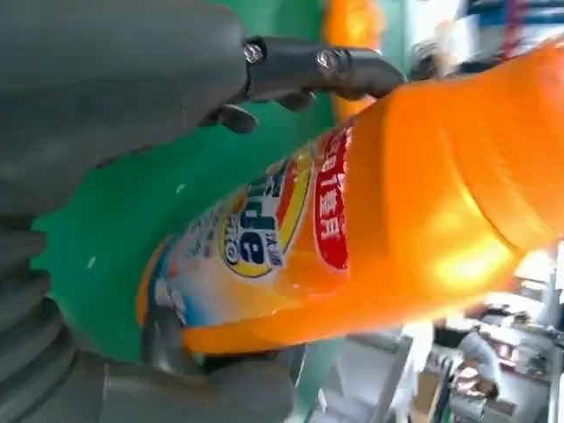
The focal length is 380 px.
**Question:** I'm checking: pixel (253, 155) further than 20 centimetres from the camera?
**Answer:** yes

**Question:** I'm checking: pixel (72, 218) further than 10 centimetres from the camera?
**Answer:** yes

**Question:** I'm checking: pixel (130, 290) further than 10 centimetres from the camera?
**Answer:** yes

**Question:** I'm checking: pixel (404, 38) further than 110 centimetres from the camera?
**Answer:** no

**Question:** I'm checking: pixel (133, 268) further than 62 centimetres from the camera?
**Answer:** no

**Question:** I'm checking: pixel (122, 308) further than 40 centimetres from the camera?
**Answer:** no

